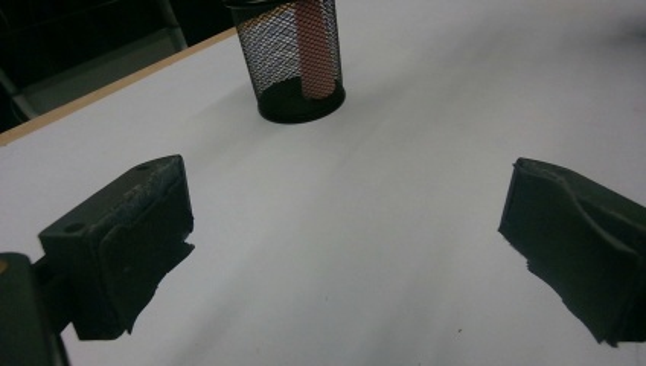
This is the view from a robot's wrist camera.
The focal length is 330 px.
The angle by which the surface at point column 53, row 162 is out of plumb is 90 deg.
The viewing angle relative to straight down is 50 deg.
